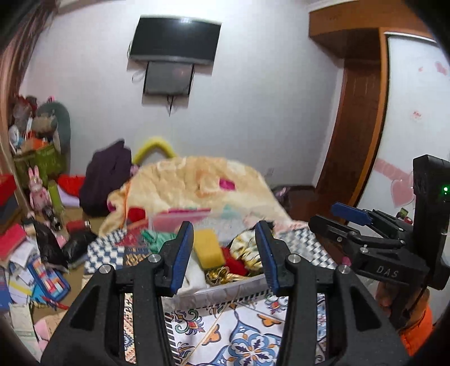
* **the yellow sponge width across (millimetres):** 35
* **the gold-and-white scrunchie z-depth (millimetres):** 253
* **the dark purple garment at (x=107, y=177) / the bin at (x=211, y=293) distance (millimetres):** 736
